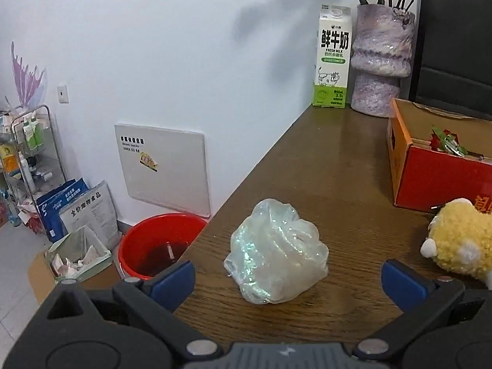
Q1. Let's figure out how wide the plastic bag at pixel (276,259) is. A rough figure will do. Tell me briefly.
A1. 6 centimeters

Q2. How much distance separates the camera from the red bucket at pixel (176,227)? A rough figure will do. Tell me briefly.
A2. I'd estimate 100 centimeters.

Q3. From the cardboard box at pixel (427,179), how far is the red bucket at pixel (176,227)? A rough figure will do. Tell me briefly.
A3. Straight line: 92 centimeters.

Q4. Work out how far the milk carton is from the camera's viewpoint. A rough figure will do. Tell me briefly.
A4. Looks like 62 centimeters.

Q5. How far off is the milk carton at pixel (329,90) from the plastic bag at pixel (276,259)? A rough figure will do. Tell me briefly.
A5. Approximately 53 centimeters.

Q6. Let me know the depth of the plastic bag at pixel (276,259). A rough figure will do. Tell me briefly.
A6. Approximately 17 centimeters.

